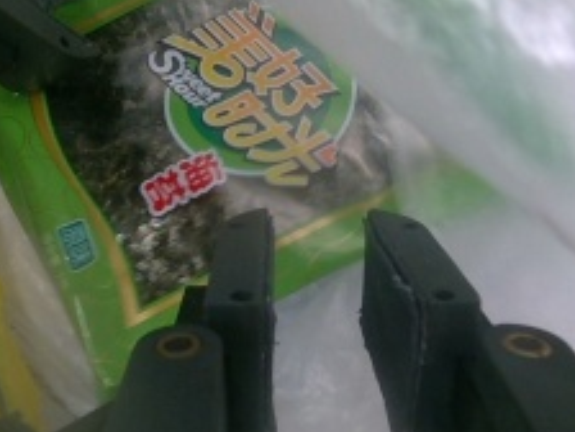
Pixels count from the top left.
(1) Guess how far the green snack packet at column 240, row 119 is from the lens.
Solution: 15.1 cm
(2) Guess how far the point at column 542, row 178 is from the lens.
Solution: 16.5 cm
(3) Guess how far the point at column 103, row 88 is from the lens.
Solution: 15.3 cm
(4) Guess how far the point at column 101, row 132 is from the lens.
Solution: 14.9 cm
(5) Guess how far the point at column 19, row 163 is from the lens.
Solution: 14.7 cm
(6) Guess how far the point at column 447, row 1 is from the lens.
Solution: 18.2 cm
